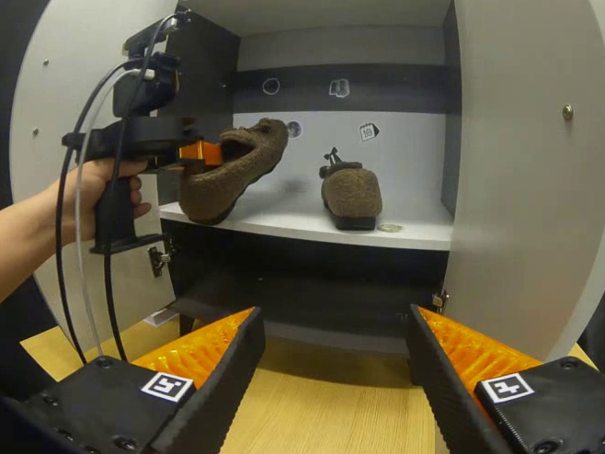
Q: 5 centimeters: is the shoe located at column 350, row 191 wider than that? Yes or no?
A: Yes.
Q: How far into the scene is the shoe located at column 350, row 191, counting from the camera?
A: 37.7 centimeters.
